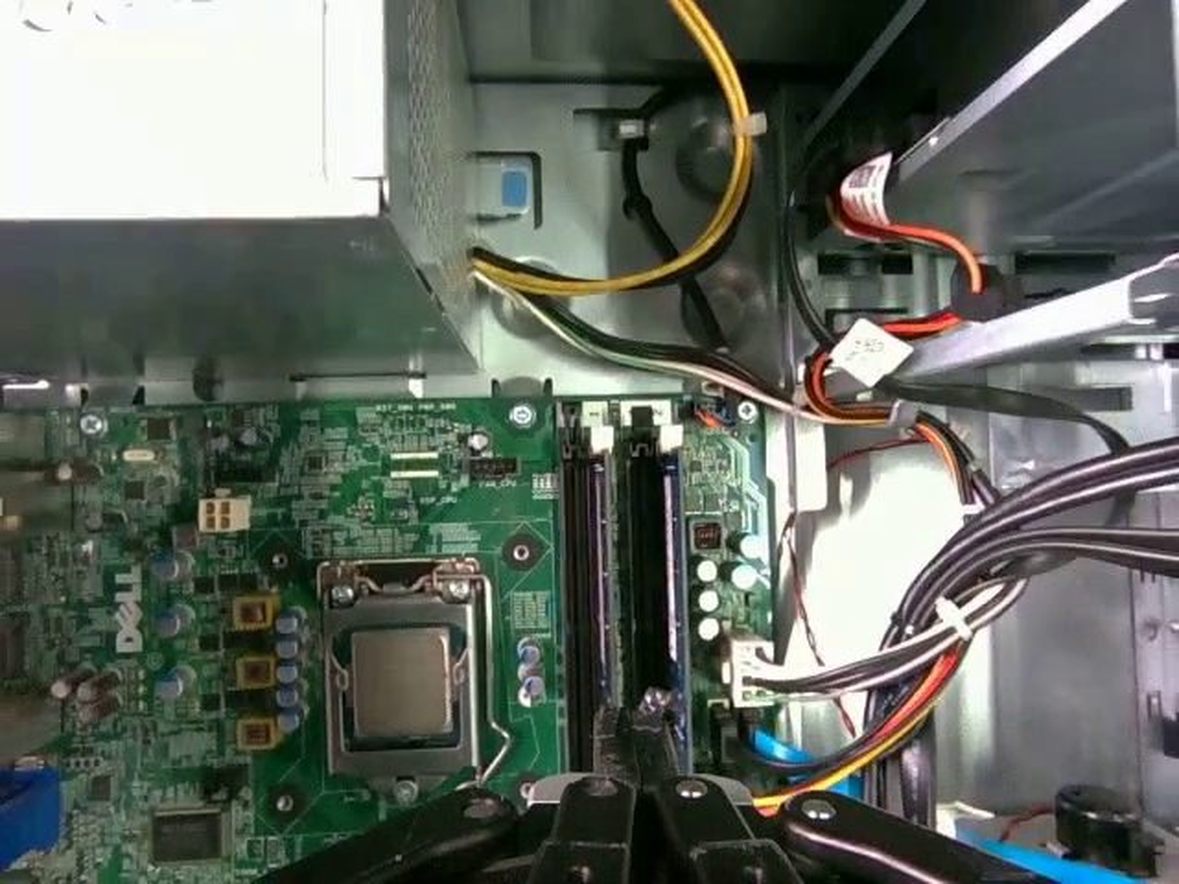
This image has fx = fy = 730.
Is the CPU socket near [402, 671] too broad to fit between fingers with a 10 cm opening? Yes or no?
No
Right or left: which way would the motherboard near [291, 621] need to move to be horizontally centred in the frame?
Right
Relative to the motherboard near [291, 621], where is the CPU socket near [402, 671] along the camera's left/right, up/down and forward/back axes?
3.2 cm right, 1.6 cm down and 0.4 cm forward
